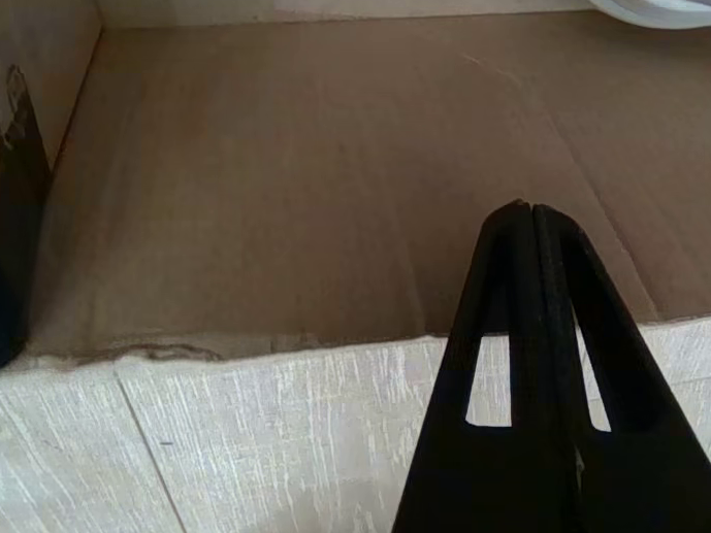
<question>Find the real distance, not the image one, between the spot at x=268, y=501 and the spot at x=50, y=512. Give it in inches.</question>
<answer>3.9 in</answer>
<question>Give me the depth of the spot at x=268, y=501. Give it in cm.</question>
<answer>35.8 cm</answer>
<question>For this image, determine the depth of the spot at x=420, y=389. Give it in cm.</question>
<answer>31.6 cm</answer>
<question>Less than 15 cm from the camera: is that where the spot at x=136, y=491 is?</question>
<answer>No</answer>
